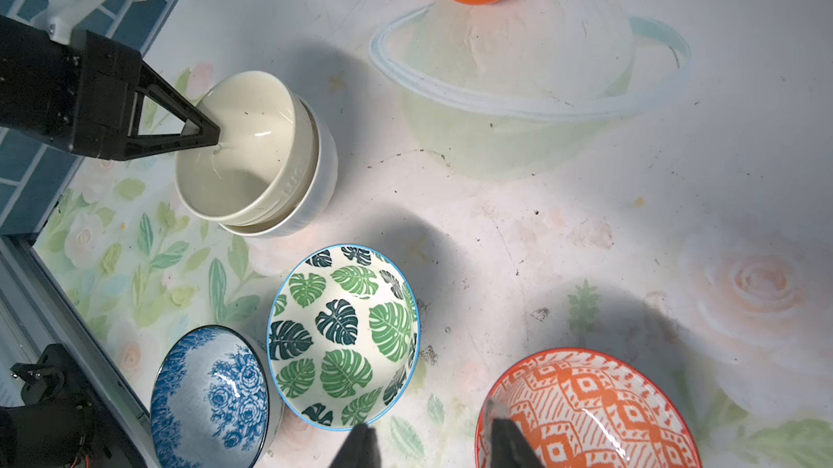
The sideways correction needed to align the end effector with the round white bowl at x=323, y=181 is 3.2 inches left.
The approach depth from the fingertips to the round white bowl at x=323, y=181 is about 8.1 inches.
